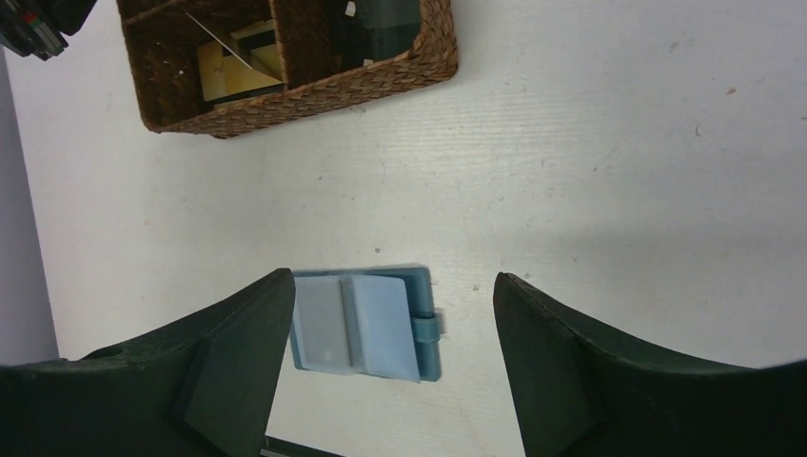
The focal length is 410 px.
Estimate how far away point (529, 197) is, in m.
0.320
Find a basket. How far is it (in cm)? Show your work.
Location: (164, 37)
Endpoints: (131, 69), (456, 69)
Apparent size = 456 - 131 = 325 px
Real size ≈ 27.4 cm
Depth = focal length × real size / apparent size = 410 × 27.4 / 325 = 34.6 cm
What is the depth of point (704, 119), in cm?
27.0
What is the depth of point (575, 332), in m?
0.087
